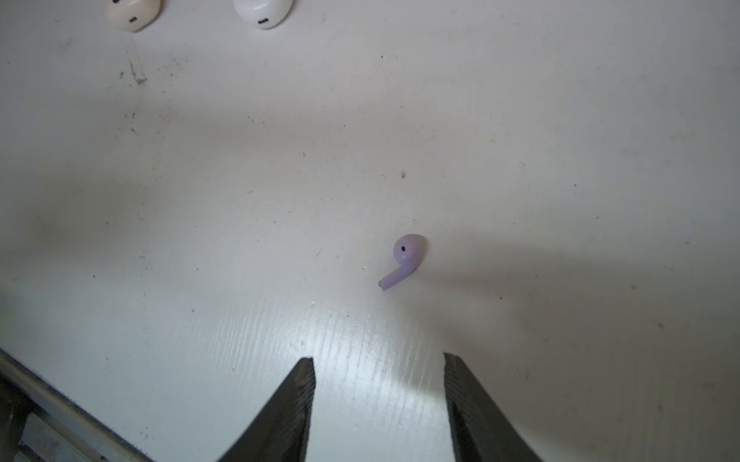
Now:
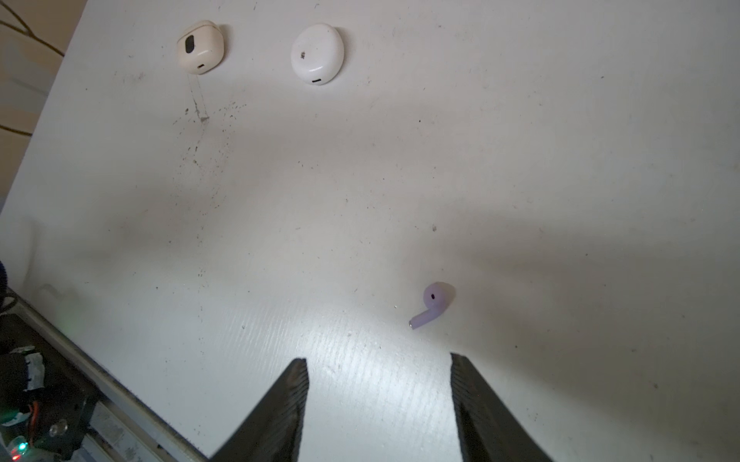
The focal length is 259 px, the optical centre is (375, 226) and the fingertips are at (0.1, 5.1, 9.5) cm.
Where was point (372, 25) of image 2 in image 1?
out of view
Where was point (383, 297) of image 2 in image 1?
[349, 259]
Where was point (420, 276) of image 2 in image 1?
[389, 230]
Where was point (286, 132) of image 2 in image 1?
[234, 86]
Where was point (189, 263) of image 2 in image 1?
[129, 245]
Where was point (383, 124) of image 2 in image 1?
[341, 65]
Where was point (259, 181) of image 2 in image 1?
[206, 145]
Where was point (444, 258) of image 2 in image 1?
[415, 208]
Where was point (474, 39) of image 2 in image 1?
out of view
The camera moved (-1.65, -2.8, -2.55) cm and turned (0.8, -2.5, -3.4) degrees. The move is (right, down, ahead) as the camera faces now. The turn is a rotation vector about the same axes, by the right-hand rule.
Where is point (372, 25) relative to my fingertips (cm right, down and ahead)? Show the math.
Match in image 1: out of view, so can't triangulate
Depth by eye ≈ 23.5 cm
Right of the camera ≈ -0.4 cm
Down from the camera ≈ -17.0 cm
Offset = (right, down, depth) - fingertips = (-0.4, -17.0, 23.5) - (0.1, 5.1, 9.5) = (-0.5, -22.1, 14.0) cm
Would the fingertips close on that exact spot? no
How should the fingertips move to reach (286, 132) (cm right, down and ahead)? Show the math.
Match in image 1: (234, 86)
Lens distortion: small
Without the rotation = (234, 86) rotated by (-0.8, 2.5, 3.4) degrees = (257, 86)
Shift in y = 86 - 132 = -46 px
Pixels from centre = 86 - 226 = -140 px
Depth = (focal length * move down - pixels from centre * move ahead) / shift = (259 * (-2.8) - (-140) * (-2.55)) / (-46) = (-725.2 - 357) / (-46) = -1082.2 / (-46) = 23.5 cm
Right of the camera ≈ -8.1 cm
Down from the camera ≈ -7.9 cm
Offset = (right, down, depth) - fingertips = (-8.1, -7.9, 23.5) - (0.1, 5.1, 9.5) = (-8.2, -13.0, 14.0) cm
Would the fingertips close on that exact spot? no
